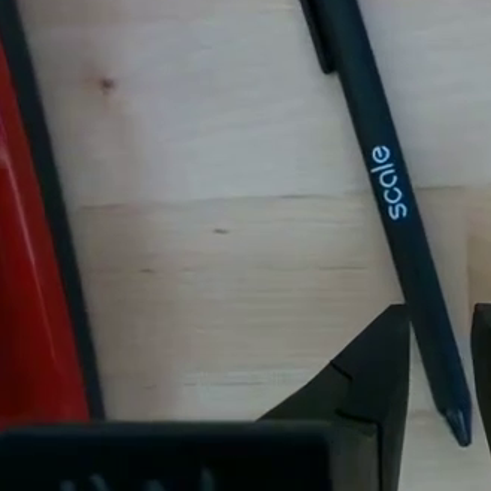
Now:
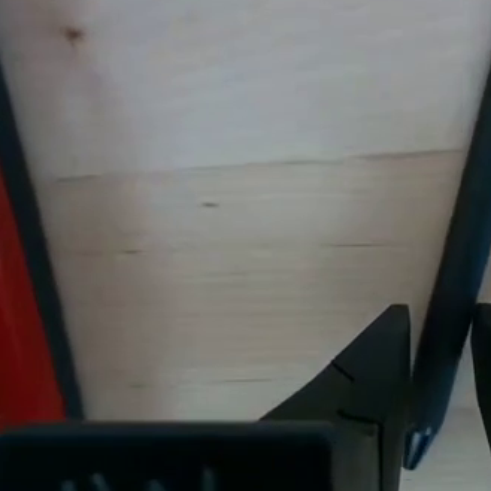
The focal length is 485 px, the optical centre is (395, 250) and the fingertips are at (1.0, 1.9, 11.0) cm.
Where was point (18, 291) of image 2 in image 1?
[53, 305]
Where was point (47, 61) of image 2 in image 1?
[82, 108]
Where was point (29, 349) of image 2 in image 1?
[60, 356]
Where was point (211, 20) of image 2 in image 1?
[222, 77]
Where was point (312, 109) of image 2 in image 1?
[307, 152]
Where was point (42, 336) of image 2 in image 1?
[71, 344]
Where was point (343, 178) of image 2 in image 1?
[335, 210]
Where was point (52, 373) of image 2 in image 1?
[79, 377]
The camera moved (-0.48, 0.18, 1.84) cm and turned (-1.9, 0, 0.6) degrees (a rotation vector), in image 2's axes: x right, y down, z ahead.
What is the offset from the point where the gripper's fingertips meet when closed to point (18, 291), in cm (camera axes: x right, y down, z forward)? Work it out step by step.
Match in image 1: (53, 305)
Lens distortion: small
Corrected for the turn = (53, 305) rotated by (1.9, 0, -0.6) degrees = (55, 292)
Disparity in x = 55 - 18 = 37 px
Pixels from centre = 55 - 395 = -340 px
Depth = (focal length * move right - pixels from centre * move ahead) / disparity = (485 * (-0.48) - (-340) * 1.84) / 37 = (-232.8 - (-625.6)) / 37 = 392.8 / 37 = 10.6 cm
Right of the camera ≈ -8.4 cm
Down from the camera ≈ 0.9 cm
From the fingertips = (right, down, depth) - fingertips = (-8.4, 0.9, 10.6) - (1.0, 1.9, 11.0) = (-9.4, -1.0, -0.4) cm
Between the fingers? no
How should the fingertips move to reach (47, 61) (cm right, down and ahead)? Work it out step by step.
Match in image 1: (82, 108)
Lens distortion: small
Corrected for the turn = (82, 108) rotated by (1.9, 0, -0.6) degrees = (77, 94)
Disparity in y = 94 - 61 = 33 px
Pixels from centre = 94 - 250 = -156 px
Depth = (focal length * move down - pixels from centre * move ahead) / disparity = (485 * 0.18 - (-156) * 1.84) / 33 = (87.3 - (-287.04)) / 33 = 374.34 / 33 = 11.3 cm
Right of the camera = (x - centre x) * depth / focal length = (47 - 395) * 11.3 / 485 = -8.1 cm
Down from the camera = (y - centre y) * depth / focal length = (61 - 250) * 11.3 / 485 = -4.4 cm
From the fingertips = (right, down, depth) - fingertips = (-8.1, -4.4, 11.3) - (1.0, 1.9, 11.0) = (-9.1, -6.3, 0.3) cm
Between the fingers? no
